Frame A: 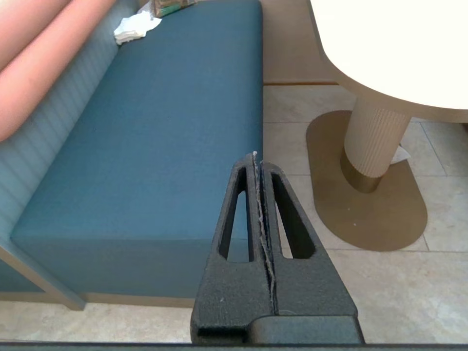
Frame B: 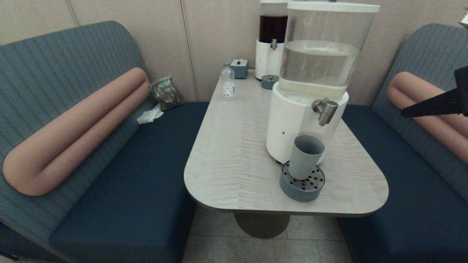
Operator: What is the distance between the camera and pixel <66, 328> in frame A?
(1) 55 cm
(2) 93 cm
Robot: 2
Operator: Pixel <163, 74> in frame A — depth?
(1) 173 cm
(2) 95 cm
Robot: 2
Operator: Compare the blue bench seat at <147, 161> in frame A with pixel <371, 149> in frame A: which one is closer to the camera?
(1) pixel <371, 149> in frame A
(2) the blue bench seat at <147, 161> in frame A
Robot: 2
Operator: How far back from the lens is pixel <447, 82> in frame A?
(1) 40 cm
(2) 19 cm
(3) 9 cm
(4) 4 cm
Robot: 1
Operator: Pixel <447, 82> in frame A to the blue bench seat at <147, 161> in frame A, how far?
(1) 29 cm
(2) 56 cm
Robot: 2
